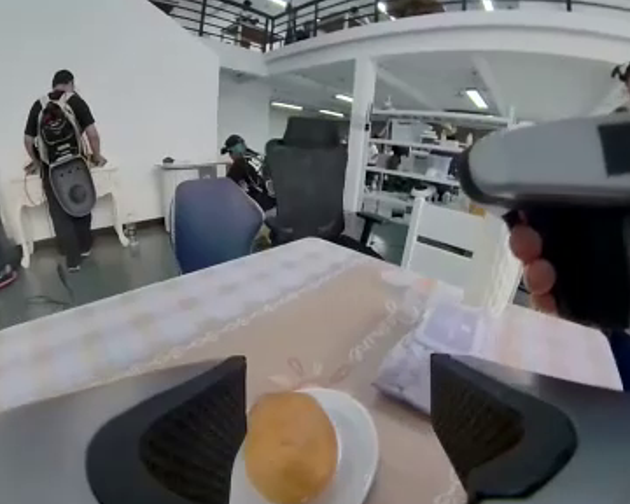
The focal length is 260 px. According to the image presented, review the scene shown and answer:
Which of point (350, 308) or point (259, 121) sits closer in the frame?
point (350, 308)

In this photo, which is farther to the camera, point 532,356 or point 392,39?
point 392,39

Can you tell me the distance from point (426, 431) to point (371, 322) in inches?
6.60

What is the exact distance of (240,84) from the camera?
4.859 meters

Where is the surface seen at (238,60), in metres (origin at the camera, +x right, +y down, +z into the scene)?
(-1.330, -3.191, 3.737)

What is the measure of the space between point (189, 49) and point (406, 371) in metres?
3.301

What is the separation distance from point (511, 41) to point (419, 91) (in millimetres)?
3309

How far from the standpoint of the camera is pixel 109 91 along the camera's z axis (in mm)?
1832

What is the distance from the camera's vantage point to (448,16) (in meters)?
2.037

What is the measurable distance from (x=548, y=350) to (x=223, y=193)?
1078 millimetres

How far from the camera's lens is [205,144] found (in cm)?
271.3

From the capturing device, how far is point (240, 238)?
1095 mm

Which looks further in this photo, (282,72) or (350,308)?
(282,72)

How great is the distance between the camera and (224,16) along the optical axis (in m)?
3.670

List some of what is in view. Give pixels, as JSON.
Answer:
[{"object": "plate", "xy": [345, 487]}, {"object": "bun", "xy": [293, 448]}]

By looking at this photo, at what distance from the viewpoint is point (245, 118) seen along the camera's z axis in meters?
5.234

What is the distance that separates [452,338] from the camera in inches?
8.93

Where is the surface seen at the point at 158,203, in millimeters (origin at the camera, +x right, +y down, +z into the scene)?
(-1650, -484, 2549)
